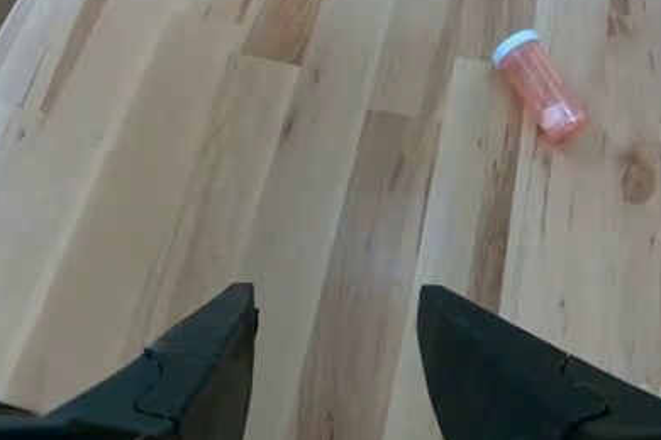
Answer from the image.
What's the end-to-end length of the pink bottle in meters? ~0.07 m.
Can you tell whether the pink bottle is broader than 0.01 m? Yes.
